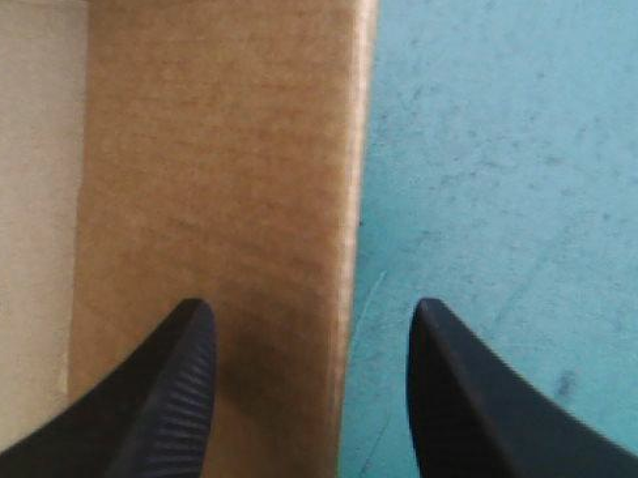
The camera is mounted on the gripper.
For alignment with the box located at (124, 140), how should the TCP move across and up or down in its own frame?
Left 0.048 metres; up 0.022 metres.
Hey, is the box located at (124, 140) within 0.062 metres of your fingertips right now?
No.
